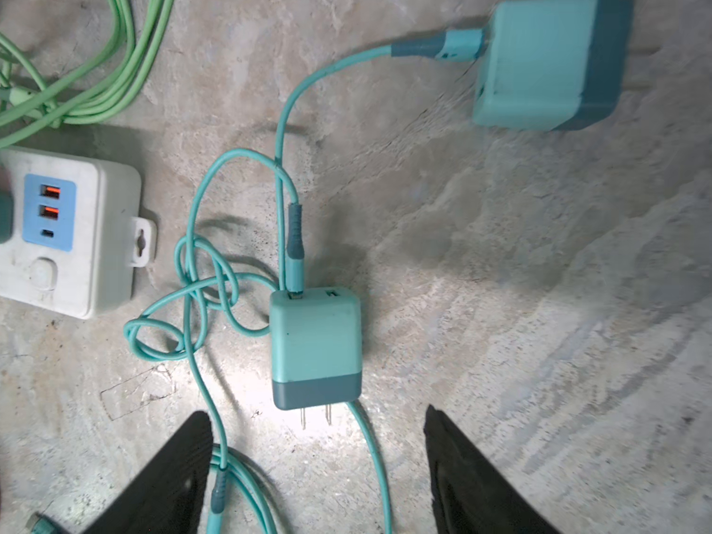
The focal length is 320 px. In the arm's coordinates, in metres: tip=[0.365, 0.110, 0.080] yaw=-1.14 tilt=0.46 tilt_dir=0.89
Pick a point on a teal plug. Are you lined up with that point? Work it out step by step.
Teal plug: pixel (315, 351)
Spot straight below the gripper: (334, 364)
Gap right in the image ~ -0.008 m
Gap up in the image ~ 0.006 m
Image right, in the arm's axes = (cos(yaw), sin(yaw)) = (cos(-1.14), sin(-1.14)) = (0.418, -0.909)
Image up, in the arm's axes = (-sin(yaw), cos(yaw)) = (0.909, 0.418)
Move = gap right * image right + gap up * image up = -0.008 * (0.418, -0.909) + 0.006 * (0.909, 0.418) = (0.002, 0.010) m
Goal = tip + move = (0.365, 0.110) + (0.002, 0.010) = (0.367, 0.120) m
Distance to move = sqrt(0.002**2 + 0.010**2) = 0.010 m
Lined up (within 0.02 m)? 0.010 < 0.02, so yes
